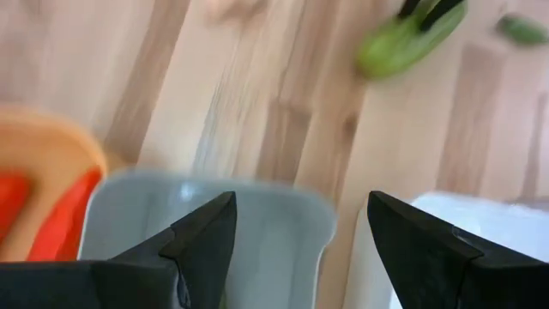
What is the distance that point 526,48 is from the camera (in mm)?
285

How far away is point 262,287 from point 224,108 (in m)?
0.155

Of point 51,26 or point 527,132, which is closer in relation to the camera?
point 51,26

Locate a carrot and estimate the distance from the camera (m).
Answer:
(59, 218), 0.197 m

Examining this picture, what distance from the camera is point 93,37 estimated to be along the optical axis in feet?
0.764

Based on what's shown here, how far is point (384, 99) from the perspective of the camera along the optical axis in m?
0.262

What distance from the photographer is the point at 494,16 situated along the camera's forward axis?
28.4 centimetres

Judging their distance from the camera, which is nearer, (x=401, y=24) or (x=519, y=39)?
(x=401, y=24)

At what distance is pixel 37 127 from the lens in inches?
7.52

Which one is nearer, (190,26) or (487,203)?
(190,26)

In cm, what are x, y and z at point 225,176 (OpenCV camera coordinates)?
(-4.4, 1.6, 23.7)

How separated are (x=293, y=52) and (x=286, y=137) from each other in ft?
0.259

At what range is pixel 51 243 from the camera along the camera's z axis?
193 mm

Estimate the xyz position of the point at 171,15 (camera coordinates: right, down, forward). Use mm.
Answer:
(-93, -125, 243)

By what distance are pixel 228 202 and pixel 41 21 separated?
25.8cm

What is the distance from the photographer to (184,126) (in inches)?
9.31

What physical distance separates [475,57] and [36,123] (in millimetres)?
382

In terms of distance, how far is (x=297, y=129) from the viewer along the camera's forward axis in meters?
0.249
